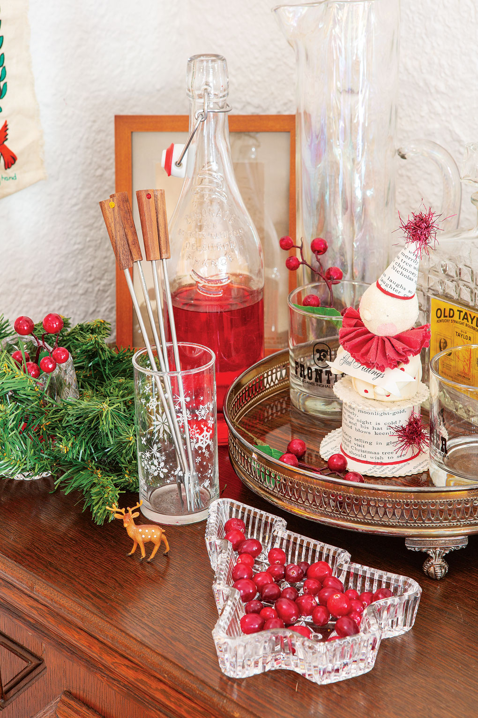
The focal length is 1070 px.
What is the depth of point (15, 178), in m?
0.999
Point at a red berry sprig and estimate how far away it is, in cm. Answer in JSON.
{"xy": [319, 271], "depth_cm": 91.6}
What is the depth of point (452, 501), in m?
0.721
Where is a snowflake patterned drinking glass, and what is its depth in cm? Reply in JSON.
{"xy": [161, 439], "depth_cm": 79.7}
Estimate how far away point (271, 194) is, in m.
1.054
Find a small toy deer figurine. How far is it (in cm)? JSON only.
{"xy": [140, 530], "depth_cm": 75.5}
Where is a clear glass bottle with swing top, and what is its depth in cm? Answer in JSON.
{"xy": [215, 238], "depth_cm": 90.0}
